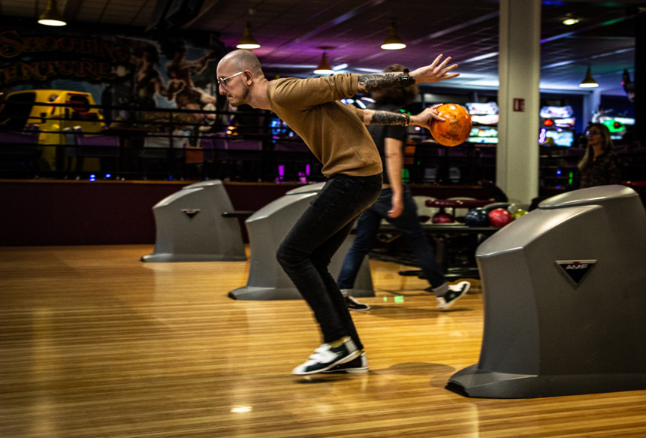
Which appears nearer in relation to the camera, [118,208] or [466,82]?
[118,208]

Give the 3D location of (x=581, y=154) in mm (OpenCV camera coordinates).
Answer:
(4696, -1172, 12273)

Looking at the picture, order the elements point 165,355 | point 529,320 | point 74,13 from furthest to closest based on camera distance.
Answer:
point 74,13 > point 165,355 > point 529,320

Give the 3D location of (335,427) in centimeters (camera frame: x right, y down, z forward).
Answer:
(4, 66, 214)

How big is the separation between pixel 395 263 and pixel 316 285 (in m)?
4.77

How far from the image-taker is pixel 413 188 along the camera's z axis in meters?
10.0

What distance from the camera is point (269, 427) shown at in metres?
2.13

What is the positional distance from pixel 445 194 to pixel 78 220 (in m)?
5.13

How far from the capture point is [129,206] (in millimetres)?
8961

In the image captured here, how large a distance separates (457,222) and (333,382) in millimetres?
4826

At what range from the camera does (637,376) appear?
2.57 m

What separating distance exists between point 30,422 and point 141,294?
283cm

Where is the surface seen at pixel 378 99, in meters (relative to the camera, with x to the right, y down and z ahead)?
(0.32, -0.69, 3.89)

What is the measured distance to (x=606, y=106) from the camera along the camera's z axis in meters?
23.5

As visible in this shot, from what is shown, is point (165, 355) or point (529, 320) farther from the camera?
point (165, 355)

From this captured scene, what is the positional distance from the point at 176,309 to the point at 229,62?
222 cm

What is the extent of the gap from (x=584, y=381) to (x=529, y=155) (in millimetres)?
6491

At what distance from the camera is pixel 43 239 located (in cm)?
863

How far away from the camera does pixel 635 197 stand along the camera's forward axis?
2539 mm

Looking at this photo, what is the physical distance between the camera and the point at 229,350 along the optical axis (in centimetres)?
322

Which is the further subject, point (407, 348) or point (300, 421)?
point (407, 348)

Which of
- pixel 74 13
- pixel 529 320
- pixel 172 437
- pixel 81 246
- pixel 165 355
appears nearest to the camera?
pixel 172 437

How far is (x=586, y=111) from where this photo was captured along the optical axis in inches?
909
